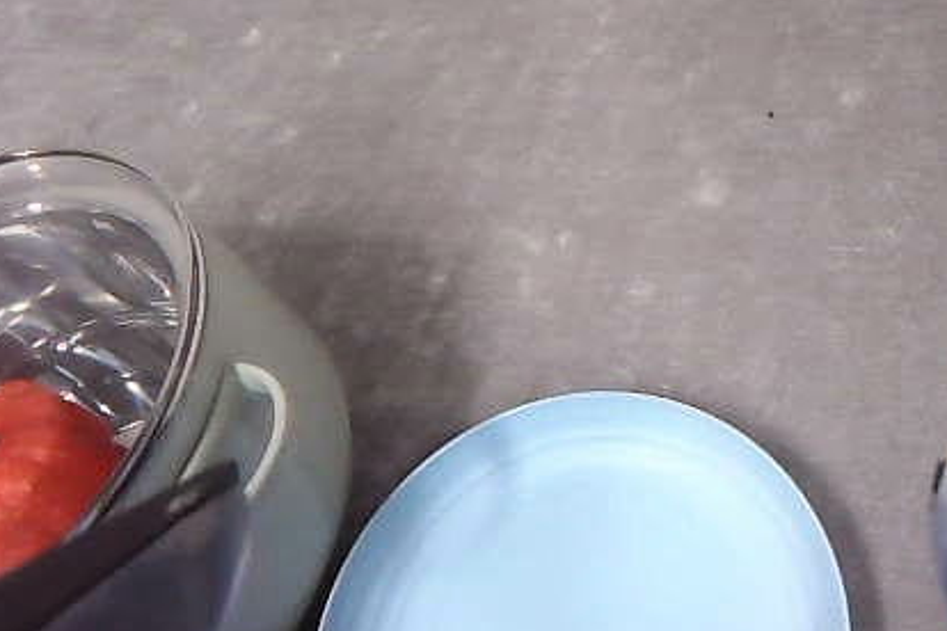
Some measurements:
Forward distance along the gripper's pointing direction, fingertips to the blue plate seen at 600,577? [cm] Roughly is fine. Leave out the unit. 22
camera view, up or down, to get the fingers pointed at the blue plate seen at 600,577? down
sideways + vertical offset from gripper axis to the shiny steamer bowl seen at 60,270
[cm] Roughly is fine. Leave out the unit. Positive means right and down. (-23, 8)
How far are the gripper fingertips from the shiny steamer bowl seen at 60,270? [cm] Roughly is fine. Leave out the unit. 39
